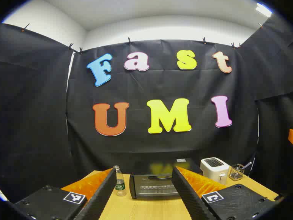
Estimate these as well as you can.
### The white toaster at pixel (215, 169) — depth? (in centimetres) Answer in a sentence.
The camera is separated from the white toaster at pixel (215, 169) by 45.9 centimetres.

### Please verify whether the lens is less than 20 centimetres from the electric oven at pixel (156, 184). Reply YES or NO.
NO

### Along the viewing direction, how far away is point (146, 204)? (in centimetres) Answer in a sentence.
Relative to the camera, point (146, 204) sits at a depth of 39.7 centimetres.

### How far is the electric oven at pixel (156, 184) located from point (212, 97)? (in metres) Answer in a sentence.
Measured point to point, the electric oven at pixel (156, 184) and point (212, 97) are 0.831 metres apart.

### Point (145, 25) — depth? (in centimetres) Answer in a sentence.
Along the camera's viewing axis, point (145, 25) is 122.4 centimetres out.

